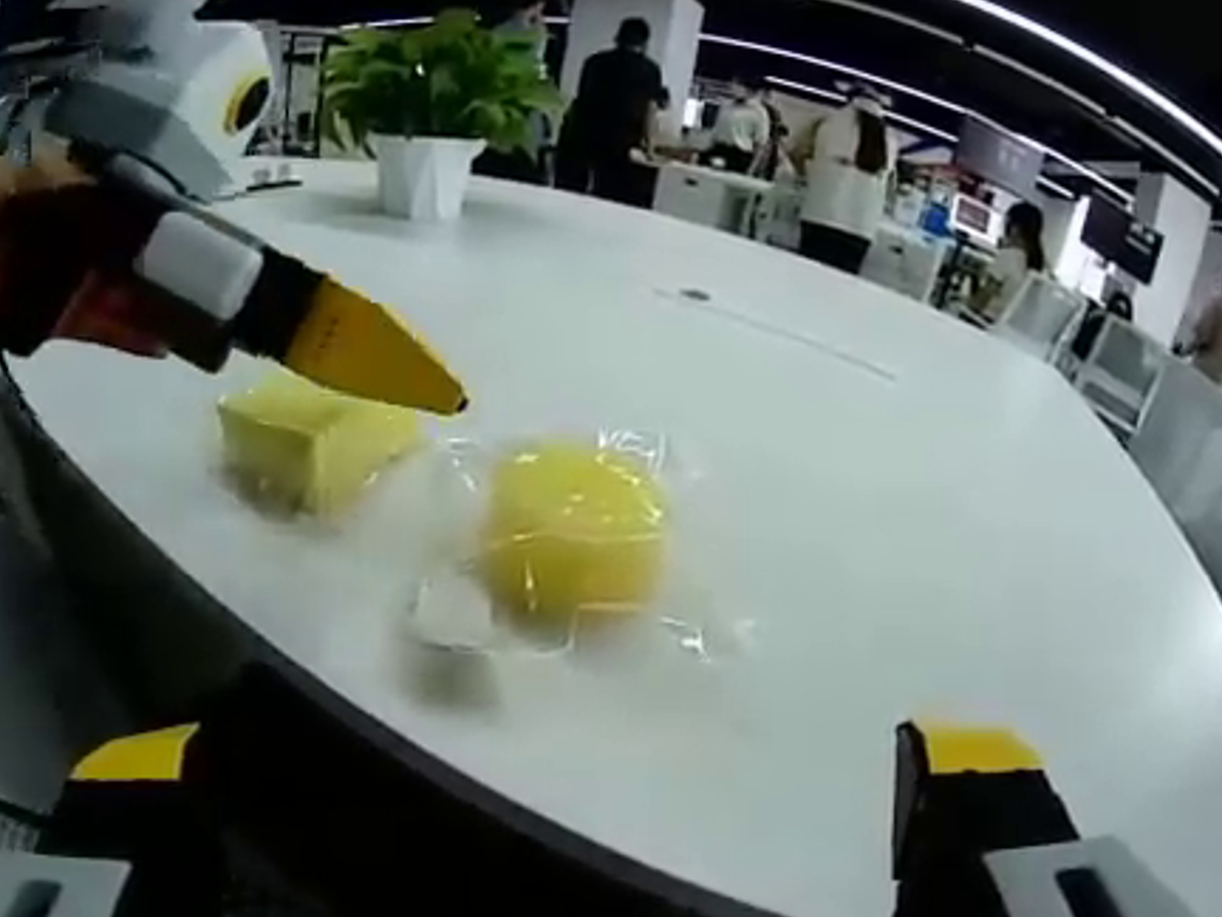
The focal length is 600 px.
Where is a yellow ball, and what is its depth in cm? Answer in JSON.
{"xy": [572, 533], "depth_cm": 22.4}
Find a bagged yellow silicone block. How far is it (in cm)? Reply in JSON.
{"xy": [309, 442], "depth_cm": 25.0}
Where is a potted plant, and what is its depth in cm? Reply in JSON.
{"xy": [442, 89], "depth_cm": 66.7}
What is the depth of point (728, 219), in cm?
305.6
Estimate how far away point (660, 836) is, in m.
0.164
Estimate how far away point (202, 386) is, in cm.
34.9
